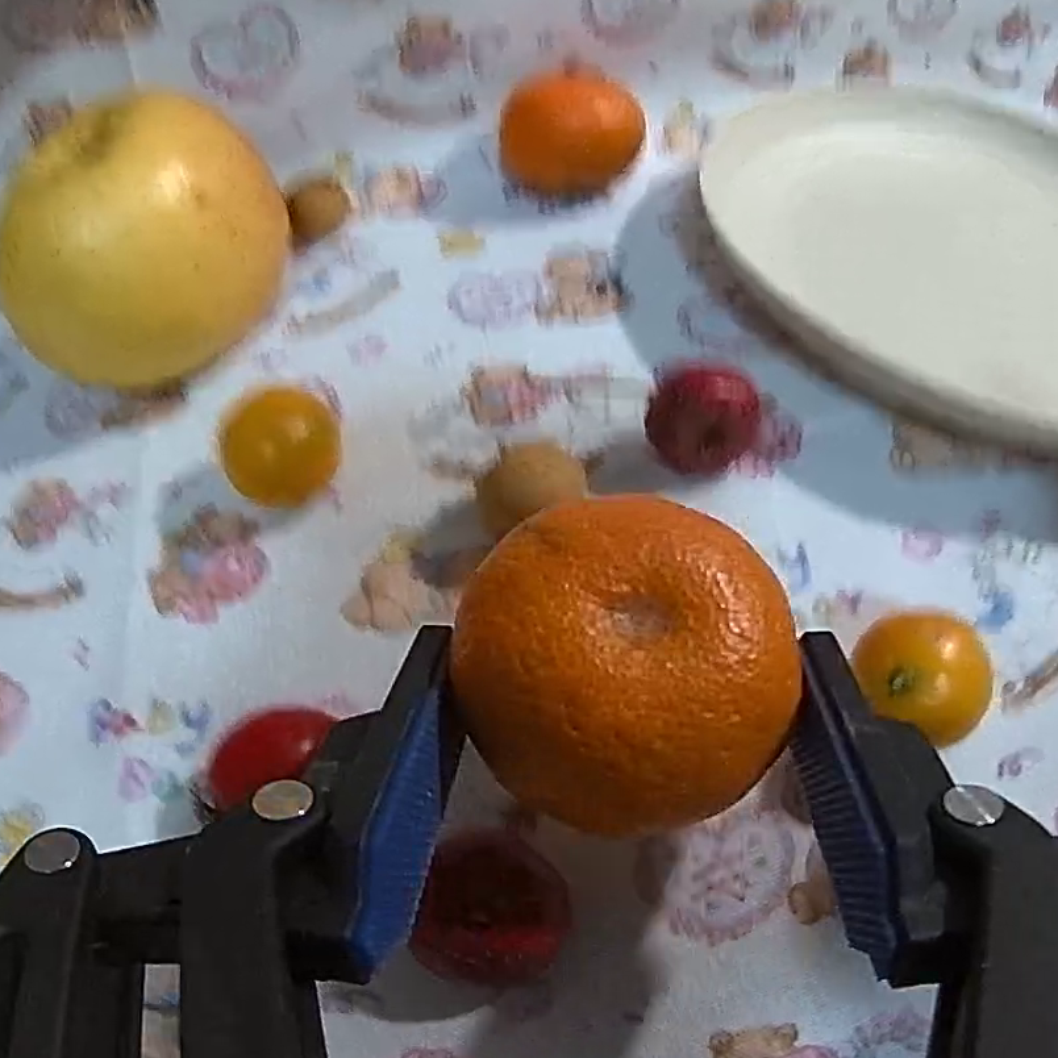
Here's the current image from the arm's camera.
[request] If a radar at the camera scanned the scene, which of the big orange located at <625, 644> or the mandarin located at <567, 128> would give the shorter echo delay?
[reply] the big orange
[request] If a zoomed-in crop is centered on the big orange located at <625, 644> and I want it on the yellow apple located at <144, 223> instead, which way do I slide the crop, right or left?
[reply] left
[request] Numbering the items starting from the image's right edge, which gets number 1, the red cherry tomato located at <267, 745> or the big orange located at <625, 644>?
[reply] the big orange
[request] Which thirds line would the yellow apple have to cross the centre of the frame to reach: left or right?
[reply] right
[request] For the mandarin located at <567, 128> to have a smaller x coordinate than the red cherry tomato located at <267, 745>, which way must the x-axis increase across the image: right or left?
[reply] left
